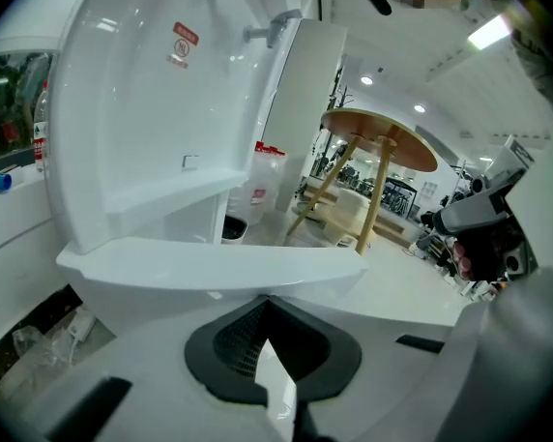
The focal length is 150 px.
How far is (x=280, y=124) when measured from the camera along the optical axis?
1.079m

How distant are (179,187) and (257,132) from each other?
0.653 ft

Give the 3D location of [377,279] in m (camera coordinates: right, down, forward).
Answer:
(0.709, 0.404, 0.881)

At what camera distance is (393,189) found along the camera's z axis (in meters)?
3.650

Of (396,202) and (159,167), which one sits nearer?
(159,167)

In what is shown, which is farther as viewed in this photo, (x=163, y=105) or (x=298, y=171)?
(x=298, y=171)

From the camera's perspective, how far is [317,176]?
2.767m

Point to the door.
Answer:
[207, 268]

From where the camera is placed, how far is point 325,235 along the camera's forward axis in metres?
1.171

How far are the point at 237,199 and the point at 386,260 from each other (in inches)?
55.73

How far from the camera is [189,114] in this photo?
12.6 centimetres

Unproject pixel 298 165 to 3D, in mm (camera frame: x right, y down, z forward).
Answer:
(187, -465, 1193)

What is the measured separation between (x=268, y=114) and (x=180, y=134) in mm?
1219

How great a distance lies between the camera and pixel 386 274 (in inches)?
39.04

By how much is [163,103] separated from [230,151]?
0.497 ft

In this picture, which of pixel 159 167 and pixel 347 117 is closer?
pixel 159 167

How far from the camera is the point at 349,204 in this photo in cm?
97.6

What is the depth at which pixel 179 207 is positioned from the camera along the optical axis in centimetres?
13.0
